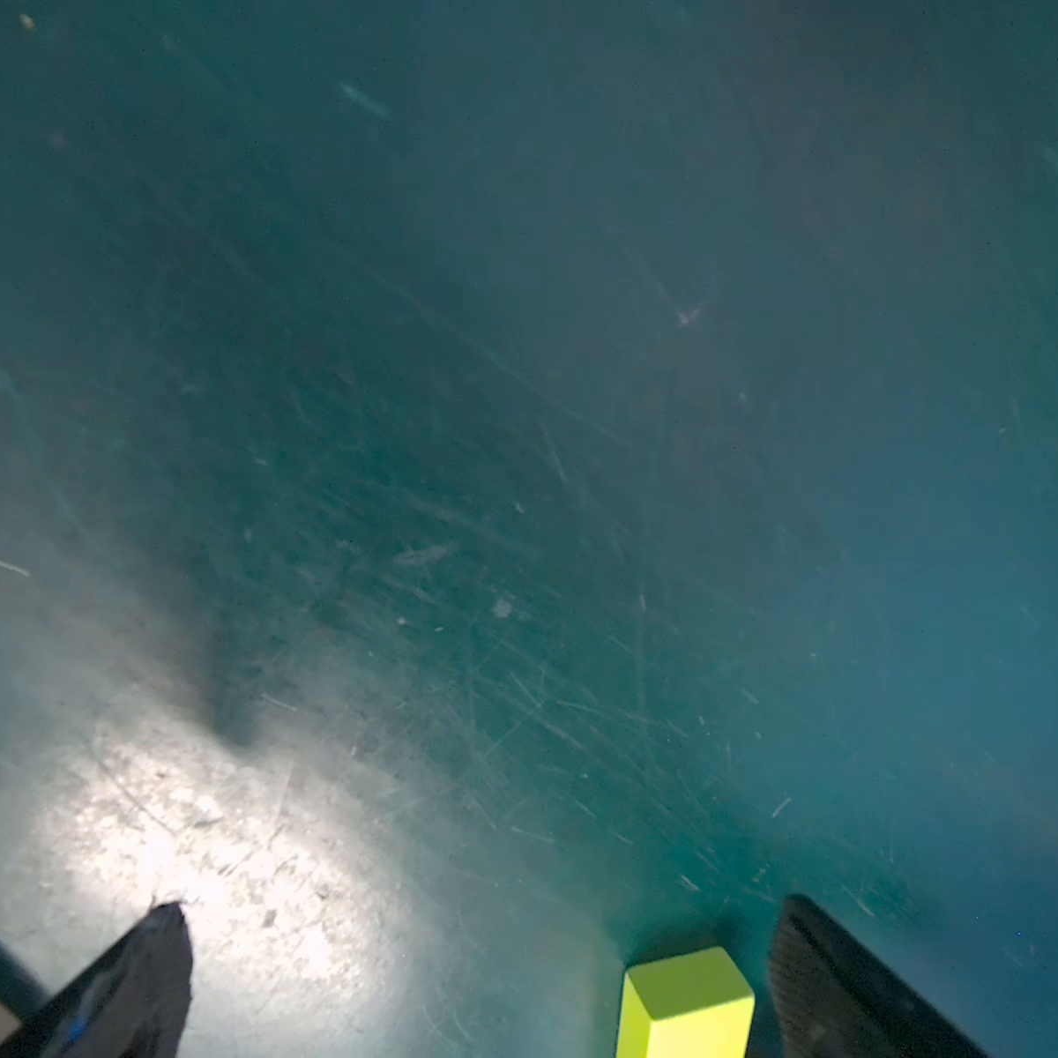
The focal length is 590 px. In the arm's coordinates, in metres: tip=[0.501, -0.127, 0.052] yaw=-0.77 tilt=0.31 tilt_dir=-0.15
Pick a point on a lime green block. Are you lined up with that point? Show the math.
Lime green block: pixel (688, 1001)
Spot straight below the gripper: (446, 750)
Gap right in the picture ~ 0.058 m
Gap up in the picture ~ -0.072 m
Picture right, in the arm's axes = (cos(yaw), sin(yaw)) = (cos(-0.77), sin(-0.77)) = (0.718, -0.696)
Picture up, in the arm's axes = (-sin(yaw), cos(yaw)) = (0.696, 0.718)
Move = gap right * picture right + gap up * picture up = 0.058 * (0.718, -0.696) + (-0.072) * (0.696, 0.718) = (-0.008, -0.092) m
New position = tip + move = (0.501, -0.127) + (-0.008, -0.092) = (0.493, -0.219) m
Distance to move = sqrt((-0.008)**2 + (-0.092)**2) = 0.092 m
Lined up (within 0.02 m)? 0.092 >= 0.02, so no
